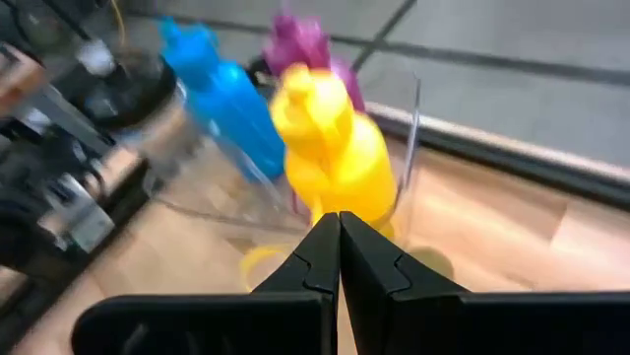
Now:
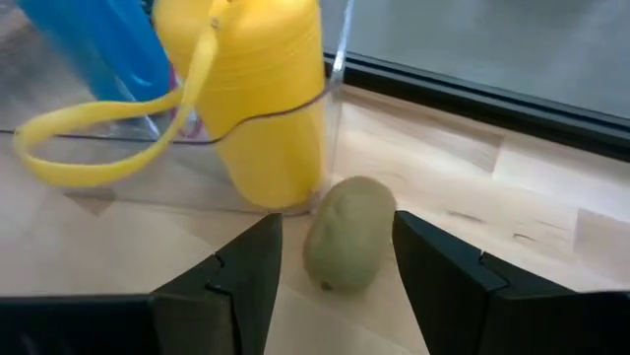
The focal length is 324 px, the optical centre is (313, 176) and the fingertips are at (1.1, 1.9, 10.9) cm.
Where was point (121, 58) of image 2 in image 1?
[255, 149]
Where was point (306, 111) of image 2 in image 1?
[384, 218]
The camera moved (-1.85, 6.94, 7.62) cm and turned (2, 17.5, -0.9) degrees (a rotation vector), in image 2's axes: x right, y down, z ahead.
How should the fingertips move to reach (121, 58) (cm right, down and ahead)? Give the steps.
Same point in image 1: (255, 149)
Lens distortion: small
With the camera's turn undone = (255, 149) rotated by (-2, -17.5, 0.9) degrees = (144, 156)
Parallax in y = 156 - 58 = 98 px
Pixels from centre = 156 - 176 = -20 px
Depth = (focal length · move down - pixels from centre · move ahead) / parallax = (324 · 6.94 - (-20) · 7.62) / 98 = (2248.56 - (-152.4)) / 98 = 2400.96 / 98 = 24.5 cm
Right of the camera ≈ -14.7 cm
Down from the camera ≈ -9.0 cm
From the fingertips = (right, down, depth) - fingertips = (-14.7, -9.0, 24.5) - (1.1, 1.9, 10.9) = (-15.8, -10.9, 13.6) cm
Between the fingers? no
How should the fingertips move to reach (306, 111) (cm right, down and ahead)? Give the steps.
Same point in image 1: (384, 218)
Lens distortion: small
With the camera's turn undone = (384, 218) rotated by (-2, -17.5, 0.9) degrees = (283, 229)
Parallax in y = 229 - 111 = 118 px
Pixels from centre = 229 - 176 = 53 px
Depth = (focal length · move down - pixels from centre · move ahead) / parallax = (324 · 6.94 - 53 · 7.62) / 118 = (2248.56 - 403.86) / 118 = 1844.7 / 118 = 15.6 cm
Right of the camera = (x - centre x) · depth / focal length = (306 - 313) · 15.6 / 324 = -0.3 cm
Down from the camera = (y - centre y) · depth / focal length = (111 - 176) · 15.6 / 324 = -3.1 cm
From the fingertips = (right, down, depth) - fingertips = (-0.3, -3.1, 15.6) - (1.1, 1.9, 10.9) = (-1.4, -5.0, 4.7) cm
Between the fingers? no
